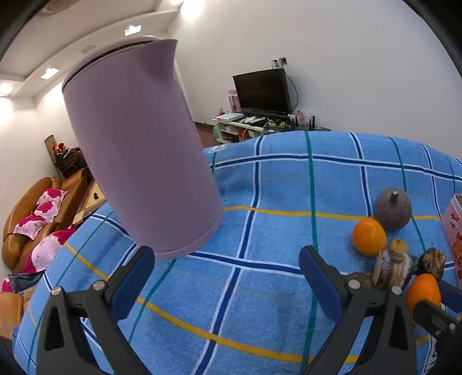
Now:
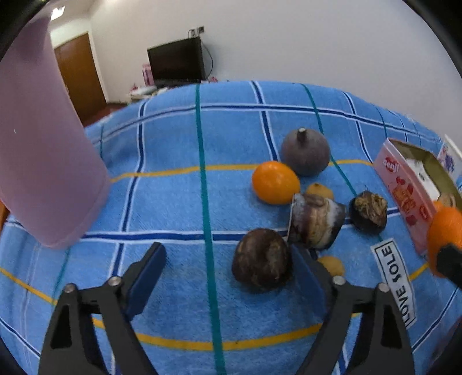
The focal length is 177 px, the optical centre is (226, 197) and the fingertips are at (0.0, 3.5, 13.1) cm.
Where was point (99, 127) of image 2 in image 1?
[210, 154]
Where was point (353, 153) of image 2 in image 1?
[427, 208]
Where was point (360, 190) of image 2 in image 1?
[428, 246]
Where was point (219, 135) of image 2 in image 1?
[328, 186]
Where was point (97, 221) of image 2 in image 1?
[209, 243]
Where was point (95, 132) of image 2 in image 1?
[207, 158]
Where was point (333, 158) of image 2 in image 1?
[411, 214]
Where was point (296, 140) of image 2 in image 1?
[389, 200]
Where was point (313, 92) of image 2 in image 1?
[400, 148]
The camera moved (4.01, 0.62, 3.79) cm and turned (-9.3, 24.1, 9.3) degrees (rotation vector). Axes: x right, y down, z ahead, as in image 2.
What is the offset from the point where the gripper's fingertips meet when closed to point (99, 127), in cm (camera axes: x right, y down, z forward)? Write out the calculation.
In image 1: (210, 154)
Lens distortion: too large to triangulate
Depth ~ 21.1 cm
Right of the camera ~ -20.2 cm
Down from the camera ~ -11.2 cm
Offset = (right, down, depth) - fingertips = (-20.2, -11.2, 21.1) - (0.0, 3.5, 13.1) = (-20.2, -14.7, 8.0) cm
Between the fingers? no
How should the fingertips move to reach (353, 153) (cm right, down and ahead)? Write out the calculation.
In image 1: (427, 208)
Lens distortion: too large to triangulate
Depth ~ 19.2 cm
Right of the camera ~ 17.6 cm
Down from the camera ~ -6.1 cm
Offset = (right, down, depth) - fingertips = (17.6, -6.1, 19.2) - (0.0, 3.5, 13.1) = (17.6, -9.6, 6.1) cm
Between the fingers? no
